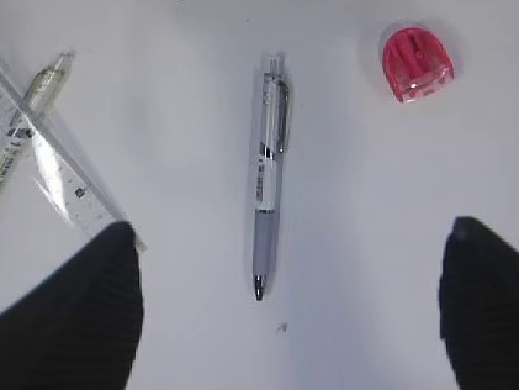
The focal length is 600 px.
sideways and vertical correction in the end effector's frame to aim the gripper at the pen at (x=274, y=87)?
Go 0.3 cm to the left and 6.7 cm down.
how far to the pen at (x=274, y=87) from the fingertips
The gap is 25.2 cm.
